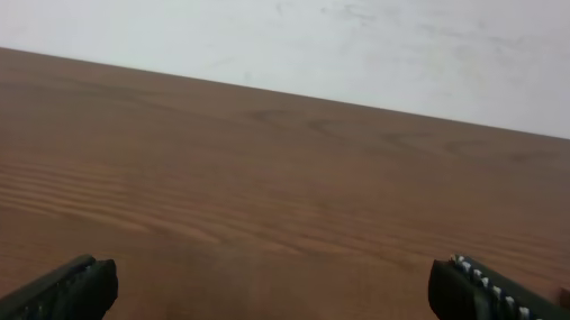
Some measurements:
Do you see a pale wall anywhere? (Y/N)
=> Y.
